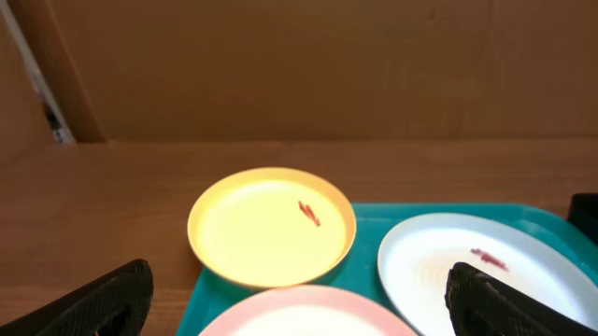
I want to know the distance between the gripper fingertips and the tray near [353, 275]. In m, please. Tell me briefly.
My estimate: 0.233 m.
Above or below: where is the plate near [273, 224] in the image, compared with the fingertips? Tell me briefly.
In the image, the plate near [273, 224] is above the fingertips.
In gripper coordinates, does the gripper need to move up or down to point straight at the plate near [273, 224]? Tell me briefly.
You'd move down.
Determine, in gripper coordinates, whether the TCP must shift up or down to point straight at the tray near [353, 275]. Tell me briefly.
Shift down.
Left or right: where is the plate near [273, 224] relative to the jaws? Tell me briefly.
Left, that's it.
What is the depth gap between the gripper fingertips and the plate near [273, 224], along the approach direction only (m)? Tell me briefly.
Still 0.224 m.
